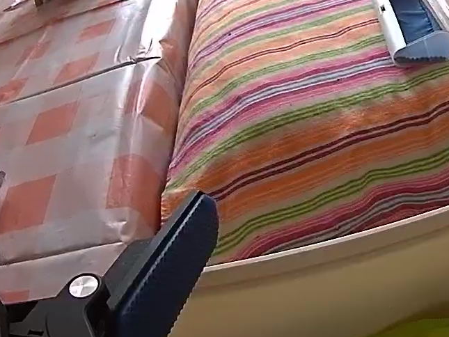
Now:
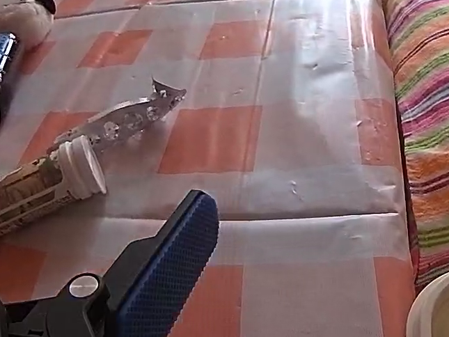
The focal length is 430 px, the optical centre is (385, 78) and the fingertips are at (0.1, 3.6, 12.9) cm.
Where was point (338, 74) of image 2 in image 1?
[109, 139]
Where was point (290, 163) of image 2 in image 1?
[62, 215]
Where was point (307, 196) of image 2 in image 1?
[67, 237]
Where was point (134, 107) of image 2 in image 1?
out of view
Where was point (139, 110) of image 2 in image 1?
out of view
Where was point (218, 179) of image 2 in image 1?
[22, 233]
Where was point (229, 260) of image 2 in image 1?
[22, 287]
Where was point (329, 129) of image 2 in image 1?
[90, 185]
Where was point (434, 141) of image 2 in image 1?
[180, 181]
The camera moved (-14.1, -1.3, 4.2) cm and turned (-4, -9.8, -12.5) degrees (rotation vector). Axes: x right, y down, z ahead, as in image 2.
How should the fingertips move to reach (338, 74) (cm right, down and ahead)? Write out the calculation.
Match in image 1: (109, 139)
Lens distortion: too large to triangulate
Depth ≈ 28.2 cm
Right of the camera = (x − centre x) × depth ÷ focal length = (338 − 385) × 28.2 ÷ 430 = -3.1 cm
Down from the camera = (y − centre y) × depth ÷ focal length = (74 − 78) × 28.2 ÷ 430 = -0.3 cm
Offset = (right, down, depth) − fingertips = (-3.1, -0.3, 28.2) − (0.1, 3.6, 12.9) = (-3.2, -3.9, 15.3) cm
Would closing now pinch that exact spot? no
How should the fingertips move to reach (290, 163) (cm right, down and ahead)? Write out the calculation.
Match in image 1: (62, 215)
Lens distortion: too large to triangulate
Depth ≈ 21.7 cm
Right of the camera ≈ -4.9 cm
Down from the camera ≈ 4.4 cm
Offset = (right, down, depth) − fingertips = (-4.9, 4.4, 21.7) − (0.1, 3.6, 12.9) = (-5.0, 0.8, 8.8) cm
Would closing now pinch that exact spot? no
